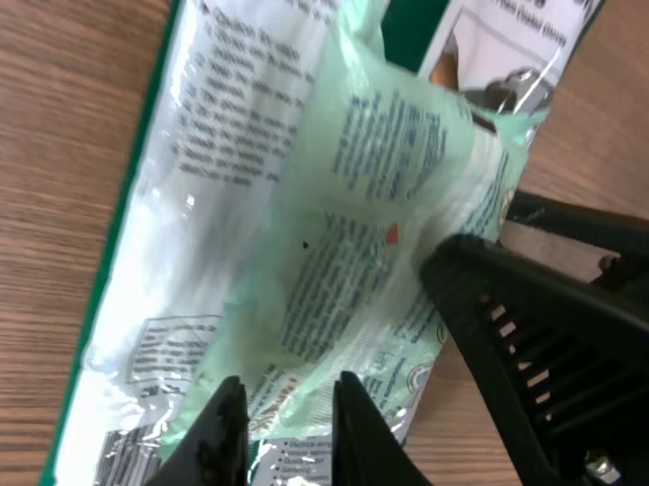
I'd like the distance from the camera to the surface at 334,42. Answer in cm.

Approximately 11.1 cm.

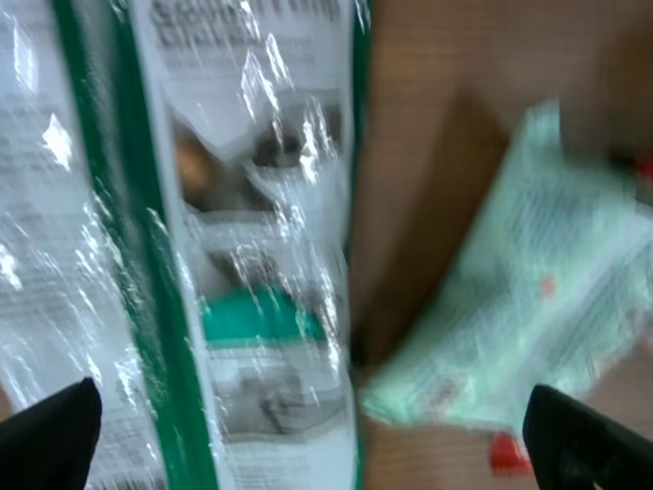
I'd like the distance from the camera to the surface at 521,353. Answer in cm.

Approximately 15.7 cm.

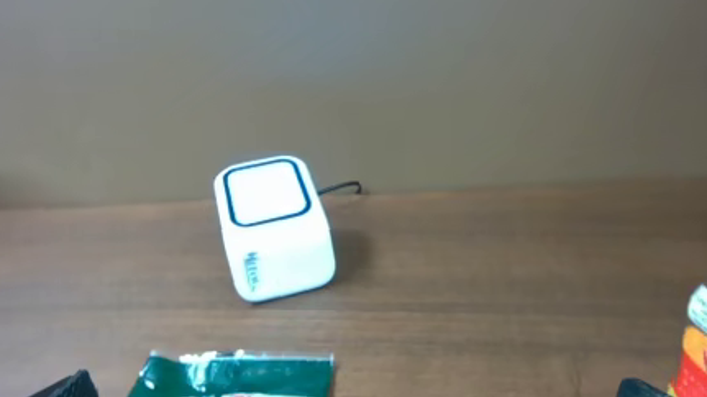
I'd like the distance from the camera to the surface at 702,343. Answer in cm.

Approximately 22.4 cm.

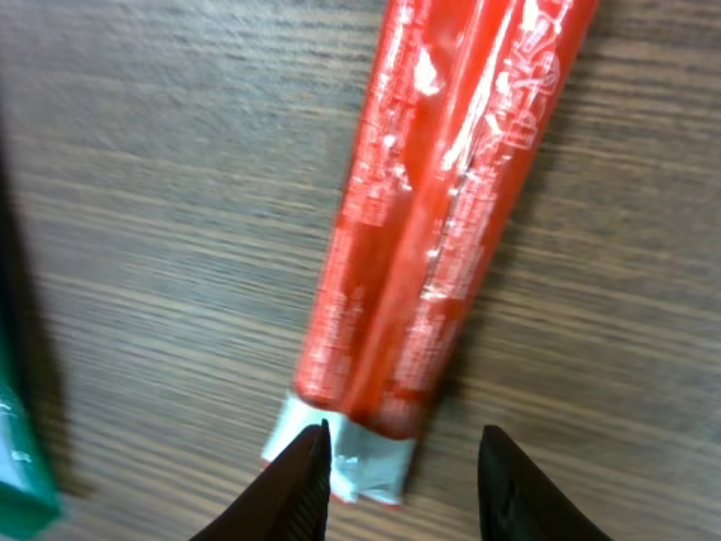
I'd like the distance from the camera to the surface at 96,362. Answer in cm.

Approximately 13.7 cm.

